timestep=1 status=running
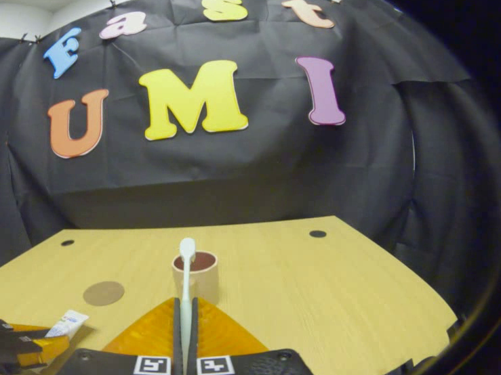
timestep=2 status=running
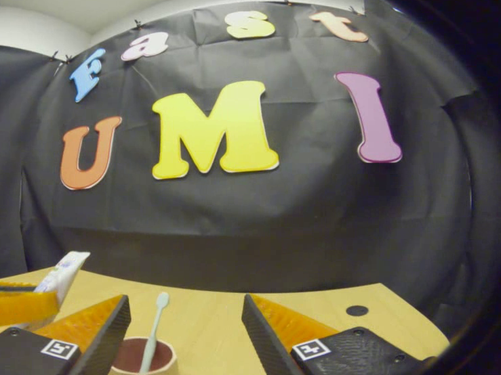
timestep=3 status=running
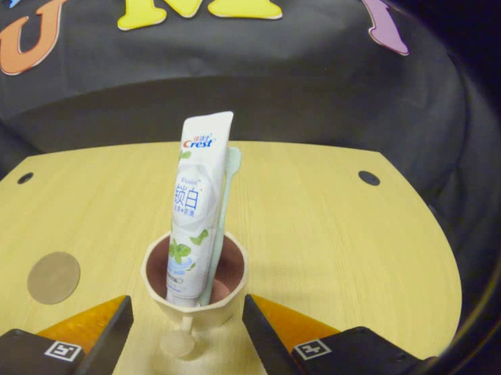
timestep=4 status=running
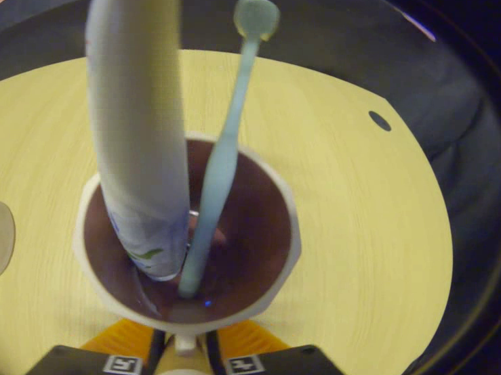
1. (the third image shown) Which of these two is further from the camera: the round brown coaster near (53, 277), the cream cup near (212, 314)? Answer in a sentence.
As for the round brown coaster near (53, 277) and the cream cup near (212, 314), the farther away is the round brown coaster.
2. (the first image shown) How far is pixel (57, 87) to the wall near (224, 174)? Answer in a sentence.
The direct distance between pixel (57, 87) and the wall near (224, 174) works out to 85.7 centimetres.
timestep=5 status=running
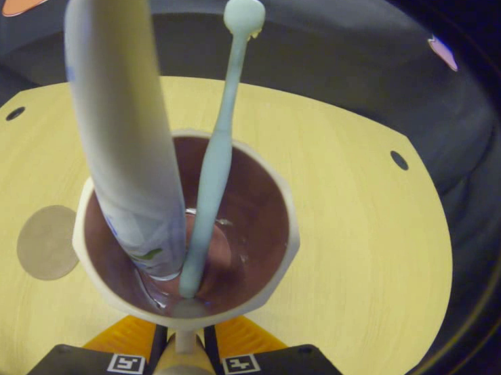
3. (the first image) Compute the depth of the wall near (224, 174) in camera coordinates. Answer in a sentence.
The wall near (224, 174) appears at a camera distance of 68.3 centimetres.
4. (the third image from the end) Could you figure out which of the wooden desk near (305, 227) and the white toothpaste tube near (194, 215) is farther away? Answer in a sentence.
Measured from the camera, the farther of the wooden desk near (305, 227) and the white toothpaste tube near (194, 215) is the wooden desk.
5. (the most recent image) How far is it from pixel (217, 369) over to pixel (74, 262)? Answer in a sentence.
A straight line from pixel (217, 369) to pixel (74, 262) would be 17.2 centimetres long.
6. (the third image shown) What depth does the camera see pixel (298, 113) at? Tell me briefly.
Pixel (298, 113) appears at a camera distance of 45.2 centimetres.
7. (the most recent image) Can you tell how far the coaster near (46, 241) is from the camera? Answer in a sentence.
In camera coordinates, the coaster near (46, 241) has a depth of 13.7 centimetres.
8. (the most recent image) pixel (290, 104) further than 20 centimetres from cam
Yes
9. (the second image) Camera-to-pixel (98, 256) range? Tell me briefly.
Measured from the camera, pixel (98, 256) is 51.9 centimetres away.
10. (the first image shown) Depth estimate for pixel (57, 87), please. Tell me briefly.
The camera depth at pixel (57, 87) is 56.7 centimetres.
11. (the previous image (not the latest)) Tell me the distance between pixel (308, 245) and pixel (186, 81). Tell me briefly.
distance from pixel (308, 245) to pixel (186, 81) is roughly 24.9 centimetres
